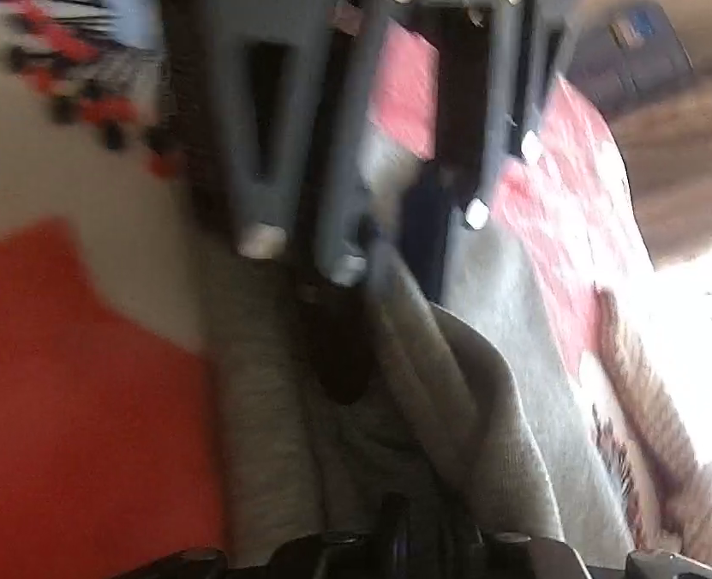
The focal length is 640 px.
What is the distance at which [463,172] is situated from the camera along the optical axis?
0.185 meters

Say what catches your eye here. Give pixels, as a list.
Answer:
- grey cloth (493, 430)

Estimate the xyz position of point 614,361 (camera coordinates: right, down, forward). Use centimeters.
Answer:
(24.2, 6.4, 56.9)

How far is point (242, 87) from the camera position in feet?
0.425

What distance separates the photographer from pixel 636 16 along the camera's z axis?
1572 millimetres

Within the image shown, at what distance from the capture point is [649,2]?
59.69 inches

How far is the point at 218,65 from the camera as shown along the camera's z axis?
0.122m

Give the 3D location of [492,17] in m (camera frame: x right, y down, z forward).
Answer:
(0.036, -0.076, 0.165)

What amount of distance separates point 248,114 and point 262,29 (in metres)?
0.019

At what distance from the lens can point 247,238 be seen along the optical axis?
142 millimetres

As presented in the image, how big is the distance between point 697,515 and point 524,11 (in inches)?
19.32

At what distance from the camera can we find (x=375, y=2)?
0.460 feet

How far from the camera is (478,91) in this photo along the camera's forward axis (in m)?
0.176
